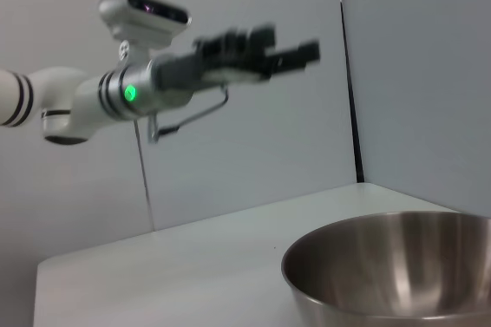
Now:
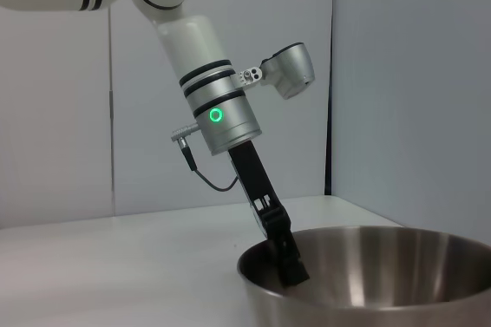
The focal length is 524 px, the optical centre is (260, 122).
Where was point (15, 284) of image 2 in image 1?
[69, 312]
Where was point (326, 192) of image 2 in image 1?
[359, 179]
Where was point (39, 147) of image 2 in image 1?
[73, 174]
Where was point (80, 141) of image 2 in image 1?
[111, 163]
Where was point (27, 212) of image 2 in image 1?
[71, 238]
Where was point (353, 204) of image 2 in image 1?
[387, 188]
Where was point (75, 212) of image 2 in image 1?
[116, 232]
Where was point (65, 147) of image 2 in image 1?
[98, 170]
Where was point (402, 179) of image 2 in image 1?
[434, 157]
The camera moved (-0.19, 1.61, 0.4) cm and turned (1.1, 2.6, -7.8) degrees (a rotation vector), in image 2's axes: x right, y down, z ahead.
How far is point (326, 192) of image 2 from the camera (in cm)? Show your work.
Same point in image 1: (359, 179)
Lens distortion: small
With the camera's turn undone = (359, 179) rotated by (-1.1, -2.6, 7.8) degrees = (326, 200)
Parallax in y = 200 − 192 = 8 px, too small to triangulate
Depth ≈ 106.1 cm
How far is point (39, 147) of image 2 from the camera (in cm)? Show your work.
Same point in image 1: (73, 174)
Lens distortion: small
With the camera's turn undone = (73, 174) rotated by (-1.1, -2.6, 7.8) degrees = (39, 157)
Parallax in y = 157 − 147 = 10 px
Pixels from centre = 157 − 122 = 35 px
Depth = (focal length × move down − pixels from centre × move ahead) ÷ parallax = (524 × 1.61 − 35 × 0.4) ÷ 10 = (843.64 − 14) ÷ 10 = 829.64 ÷ 10 = 83.0 cm
